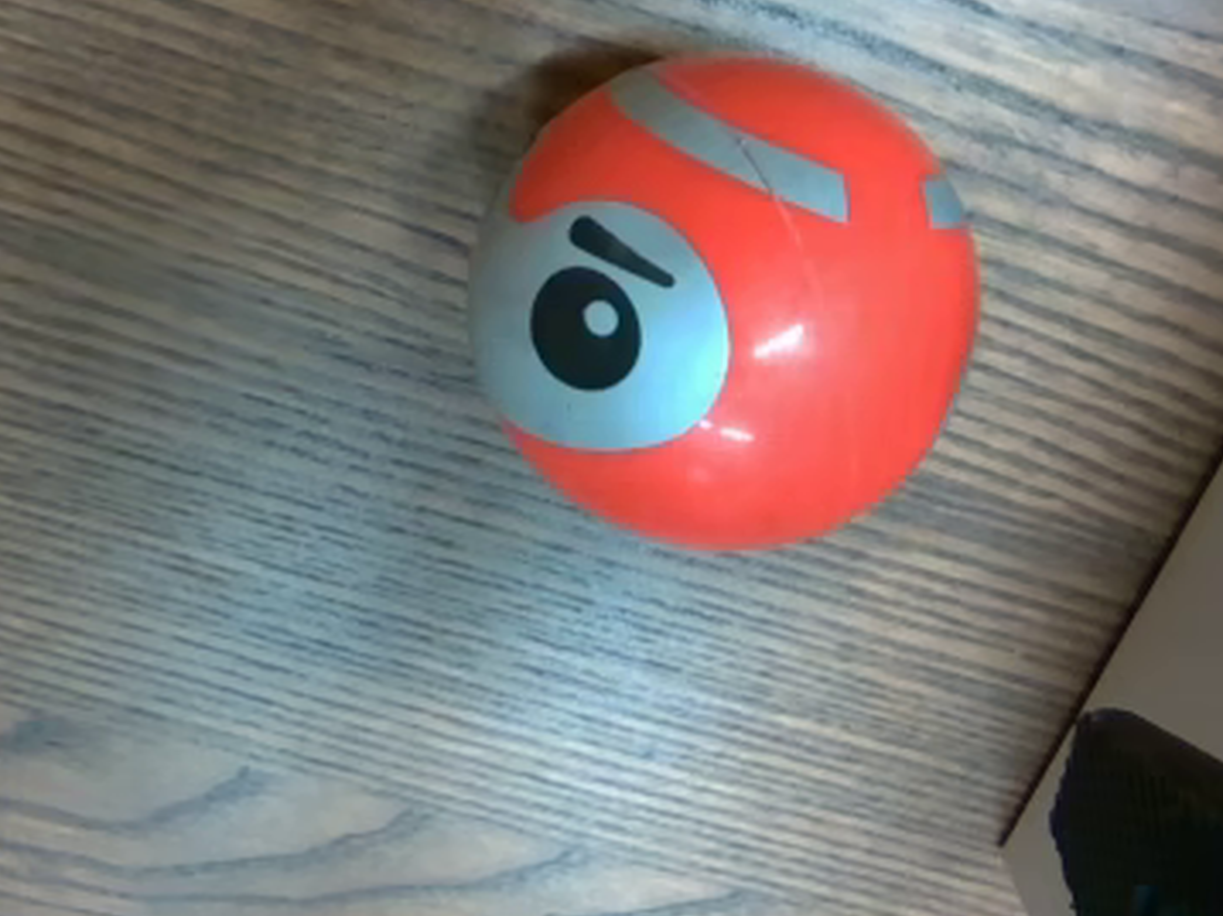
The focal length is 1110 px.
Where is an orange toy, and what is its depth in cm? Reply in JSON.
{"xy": [722, 271], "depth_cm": 10.7}
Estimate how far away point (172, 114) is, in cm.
15.8
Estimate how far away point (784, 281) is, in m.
0.107
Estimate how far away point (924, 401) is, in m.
0.115
